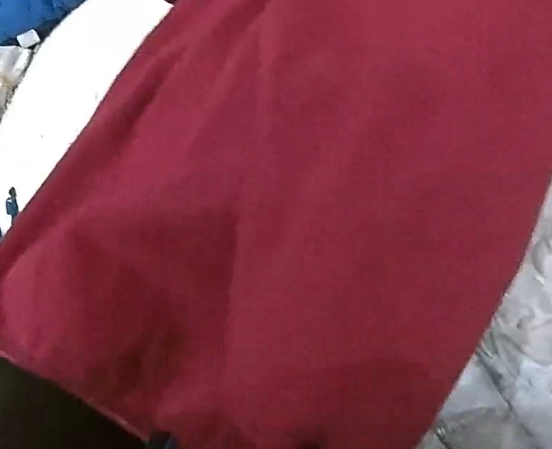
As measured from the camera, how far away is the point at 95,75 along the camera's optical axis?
42.7 centimetres

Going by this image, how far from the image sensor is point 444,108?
136 mm

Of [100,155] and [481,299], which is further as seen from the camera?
[100,155]

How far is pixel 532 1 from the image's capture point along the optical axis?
14.3 centimetres

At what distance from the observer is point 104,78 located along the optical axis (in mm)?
404

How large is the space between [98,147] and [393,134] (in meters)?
0.16

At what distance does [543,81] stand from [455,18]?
52 mm

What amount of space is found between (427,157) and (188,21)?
24.6cm

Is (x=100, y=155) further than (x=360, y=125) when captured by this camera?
Yes

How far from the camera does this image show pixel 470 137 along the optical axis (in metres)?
0.13

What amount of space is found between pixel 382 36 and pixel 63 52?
0.58 m

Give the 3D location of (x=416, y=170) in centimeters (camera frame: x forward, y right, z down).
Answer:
(12.8, 4.2, -1.8)

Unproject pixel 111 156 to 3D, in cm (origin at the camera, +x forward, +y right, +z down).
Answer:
(22.9, -8.8, -4.0)

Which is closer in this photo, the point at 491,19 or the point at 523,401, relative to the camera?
the point at 523,401

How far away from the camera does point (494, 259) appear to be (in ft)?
0.35

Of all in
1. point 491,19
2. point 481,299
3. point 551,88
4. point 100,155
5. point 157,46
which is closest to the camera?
point 481,299

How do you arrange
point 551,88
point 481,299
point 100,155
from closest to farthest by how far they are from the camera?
point 481,299 → point 551,88 → point 100,155

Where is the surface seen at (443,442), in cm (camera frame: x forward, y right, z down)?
(13.1, 6.0, 7.3)

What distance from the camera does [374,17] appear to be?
0.601ft

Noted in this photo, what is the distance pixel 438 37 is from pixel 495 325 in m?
0.11

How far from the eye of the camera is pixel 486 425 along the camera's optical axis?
0.413ft

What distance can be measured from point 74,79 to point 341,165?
44.9 cm

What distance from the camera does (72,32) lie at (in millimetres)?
622
